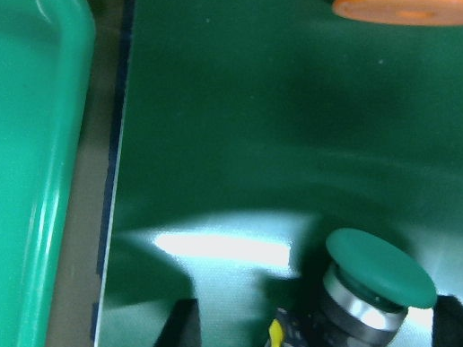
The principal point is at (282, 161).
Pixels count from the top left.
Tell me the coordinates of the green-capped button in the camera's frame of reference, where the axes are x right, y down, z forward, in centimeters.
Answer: (2.8, 3.1, 13.2)
